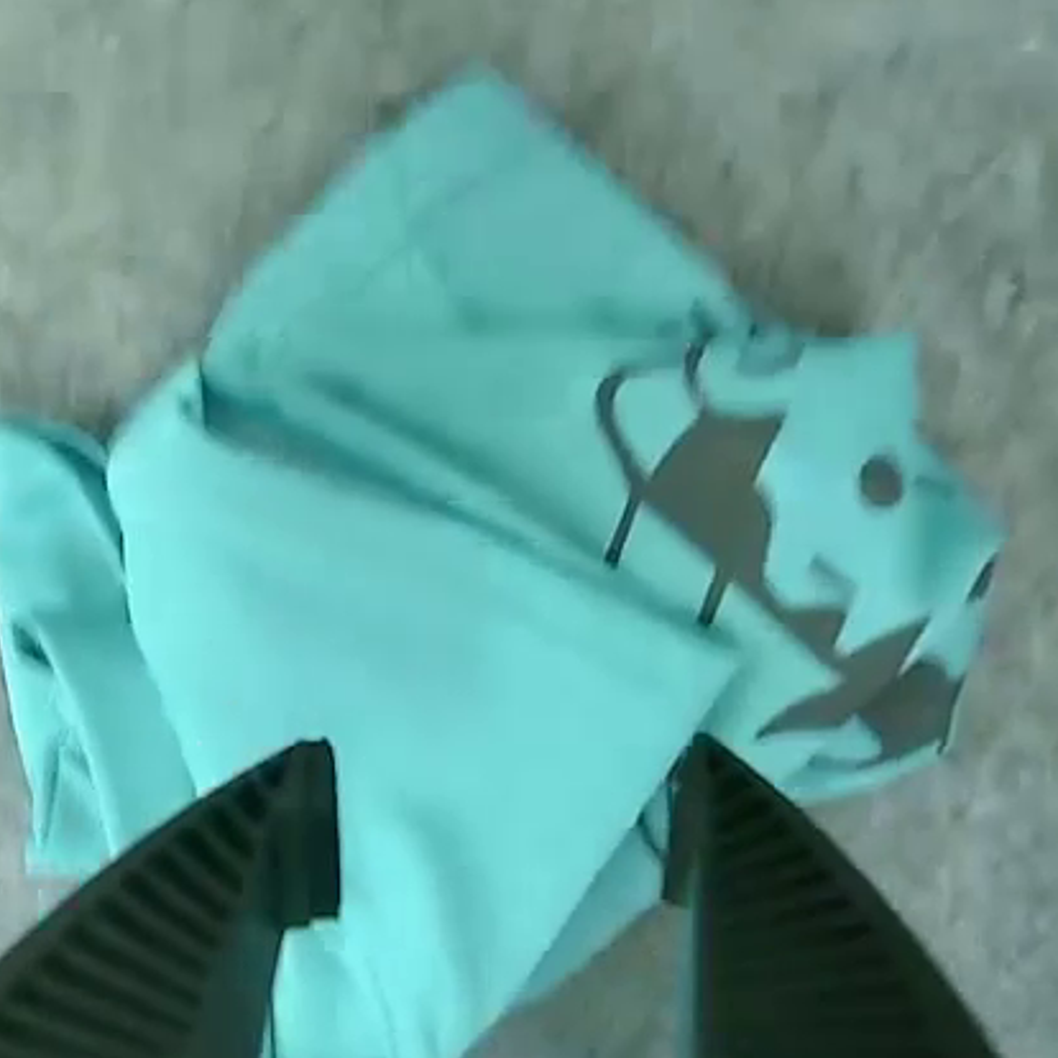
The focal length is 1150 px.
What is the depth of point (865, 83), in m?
0.235
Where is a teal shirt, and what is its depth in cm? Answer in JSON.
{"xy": [458, 612], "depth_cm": 21.4}
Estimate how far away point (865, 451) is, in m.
0.207
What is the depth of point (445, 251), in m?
0.224
